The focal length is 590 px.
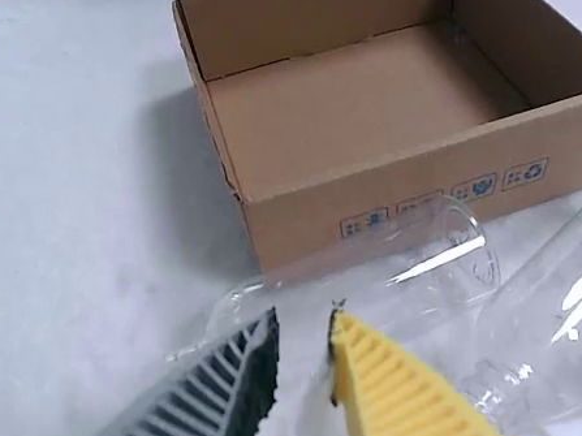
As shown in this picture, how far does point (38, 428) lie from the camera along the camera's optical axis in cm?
21.1

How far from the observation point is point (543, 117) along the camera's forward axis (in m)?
0.219

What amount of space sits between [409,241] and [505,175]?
0.048 meters

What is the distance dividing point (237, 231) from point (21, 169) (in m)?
0.126

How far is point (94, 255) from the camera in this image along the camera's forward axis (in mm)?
256

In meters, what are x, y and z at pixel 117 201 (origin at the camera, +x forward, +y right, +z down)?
(0.274, -0.079, -0.008)

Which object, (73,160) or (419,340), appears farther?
(73,160)

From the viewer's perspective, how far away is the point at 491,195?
9.69 inches

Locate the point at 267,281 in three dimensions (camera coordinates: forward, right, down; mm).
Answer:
(242, -10, 26)

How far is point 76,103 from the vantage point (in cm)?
33.5

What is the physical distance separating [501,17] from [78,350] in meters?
0.261

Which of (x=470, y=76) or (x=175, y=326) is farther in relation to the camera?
(x=470, y=76)

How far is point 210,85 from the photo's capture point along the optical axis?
13.79 inches

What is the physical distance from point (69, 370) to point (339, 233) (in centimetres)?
11.4

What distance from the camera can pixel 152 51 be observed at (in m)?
0.352

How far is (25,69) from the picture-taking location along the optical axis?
370mm

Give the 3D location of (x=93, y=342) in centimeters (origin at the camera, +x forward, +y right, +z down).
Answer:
(22.9, -7.5, 4.7)

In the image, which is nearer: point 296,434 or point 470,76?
point 296,434

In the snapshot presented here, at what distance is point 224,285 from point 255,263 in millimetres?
17

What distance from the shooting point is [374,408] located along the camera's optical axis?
0.100 m

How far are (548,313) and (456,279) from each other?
0.036m
